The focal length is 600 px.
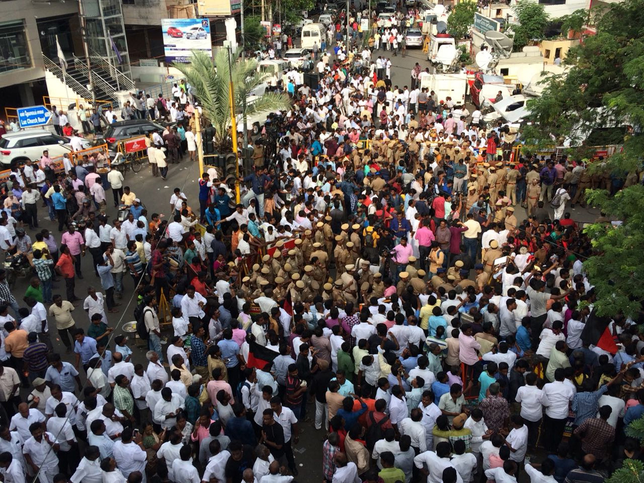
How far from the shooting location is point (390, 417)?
7523mm

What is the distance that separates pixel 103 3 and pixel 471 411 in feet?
100

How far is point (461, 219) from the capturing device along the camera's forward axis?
15250 mm

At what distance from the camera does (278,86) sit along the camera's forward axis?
2553 centimetres

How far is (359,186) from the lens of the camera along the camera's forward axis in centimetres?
1538

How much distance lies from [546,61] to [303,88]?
42.1 ft

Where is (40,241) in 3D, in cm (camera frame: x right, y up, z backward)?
(-577, 1, -1225)

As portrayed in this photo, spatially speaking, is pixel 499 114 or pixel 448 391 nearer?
pixel 448 391

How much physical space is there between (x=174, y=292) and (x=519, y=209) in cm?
985

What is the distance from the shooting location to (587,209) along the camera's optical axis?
54.0 ft

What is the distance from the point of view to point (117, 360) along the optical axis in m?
8.06

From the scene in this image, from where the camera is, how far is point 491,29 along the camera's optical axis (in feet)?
104

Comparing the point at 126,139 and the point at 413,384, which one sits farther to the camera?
the point at 126,139

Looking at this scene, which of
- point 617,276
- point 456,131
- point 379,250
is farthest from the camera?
point 456,131

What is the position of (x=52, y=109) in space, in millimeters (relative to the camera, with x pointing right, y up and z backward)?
(-12388, 6089, -27516)

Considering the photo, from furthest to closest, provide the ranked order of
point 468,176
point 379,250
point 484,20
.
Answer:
point 484,20 > point 468,176 > point 379,250

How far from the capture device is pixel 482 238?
12.1 meters

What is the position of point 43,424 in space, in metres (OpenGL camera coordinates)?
(-3.36, -2.21, -7.21)

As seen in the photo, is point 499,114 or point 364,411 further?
point 499,114

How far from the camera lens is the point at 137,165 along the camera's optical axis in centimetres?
2081

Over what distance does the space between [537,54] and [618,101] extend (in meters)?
23.3

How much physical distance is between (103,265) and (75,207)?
4.17 meters

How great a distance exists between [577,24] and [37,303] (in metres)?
11.8
